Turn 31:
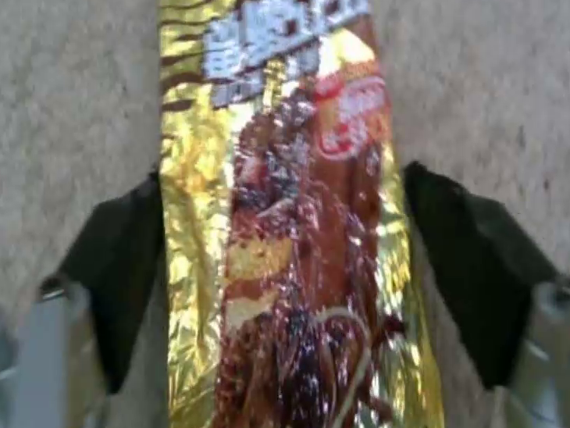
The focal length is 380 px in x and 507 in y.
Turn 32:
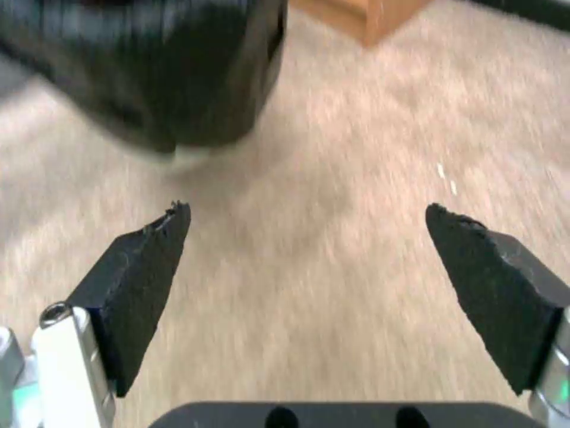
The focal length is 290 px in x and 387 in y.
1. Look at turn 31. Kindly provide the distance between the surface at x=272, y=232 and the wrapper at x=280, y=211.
0.005 m
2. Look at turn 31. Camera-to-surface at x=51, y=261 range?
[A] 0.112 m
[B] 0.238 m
A
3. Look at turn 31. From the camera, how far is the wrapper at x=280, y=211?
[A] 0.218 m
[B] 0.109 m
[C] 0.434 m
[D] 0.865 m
B
